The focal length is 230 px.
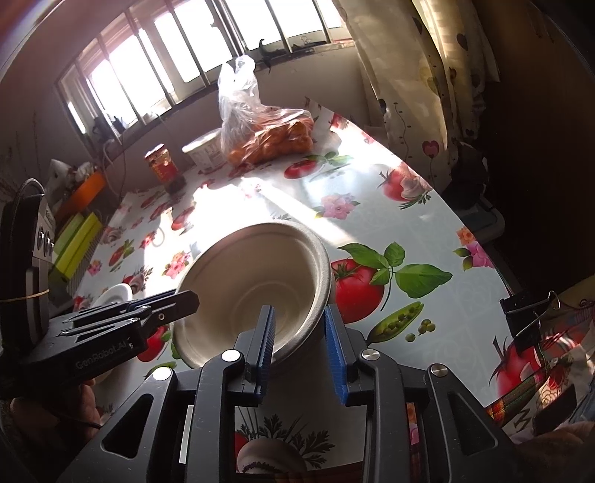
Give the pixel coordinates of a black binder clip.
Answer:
[528,319]

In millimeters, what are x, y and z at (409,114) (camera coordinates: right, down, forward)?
(253, -311, 400)

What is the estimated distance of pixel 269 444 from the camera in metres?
0.13

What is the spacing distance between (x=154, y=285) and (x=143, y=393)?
30.9cm

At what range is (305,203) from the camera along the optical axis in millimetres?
309

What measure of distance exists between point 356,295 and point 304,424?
116mm

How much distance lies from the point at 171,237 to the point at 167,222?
0.260 feet

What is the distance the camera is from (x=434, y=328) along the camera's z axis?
149 mm

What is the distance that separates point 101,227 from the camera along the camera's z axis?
628 mm

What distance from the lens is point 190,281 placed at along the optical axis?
0.19 metres

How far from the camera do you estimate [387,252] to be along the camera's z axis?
0.697 ft

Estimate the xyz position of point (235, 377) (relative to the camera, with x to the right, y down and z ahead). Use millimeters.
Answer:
(-21, 43, 69)

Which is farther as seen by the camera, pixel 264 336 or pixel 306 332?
pixel 306 332

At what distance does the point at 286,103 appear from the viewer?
2.018ft

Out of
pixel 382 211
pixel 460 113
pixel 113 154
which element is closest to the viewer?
pixel 382 211

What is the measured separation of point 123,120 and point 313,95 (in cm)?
72.8

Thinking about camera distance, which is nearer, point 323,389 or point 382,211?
point 323,389

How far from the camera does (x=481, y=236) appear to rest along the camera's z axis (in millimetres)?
531
